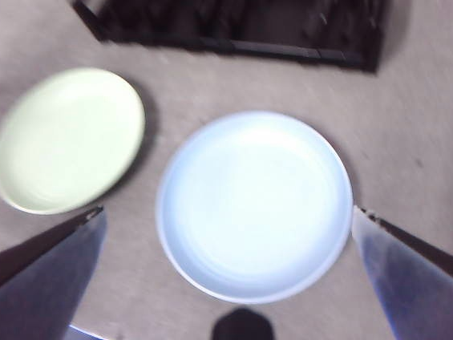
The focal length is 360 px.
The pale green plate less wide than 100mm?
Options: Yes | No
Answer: No
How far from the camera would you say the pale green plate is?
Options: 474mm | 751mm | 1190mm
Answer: 474mm
